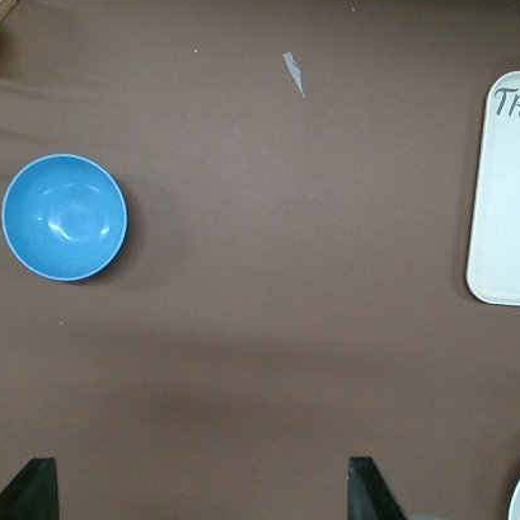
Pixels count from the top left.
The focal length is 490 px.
Operator: With the gripper opened to 200 mm, will the blue bowl at (62, 202) fit between the fingers?
Robot: yes
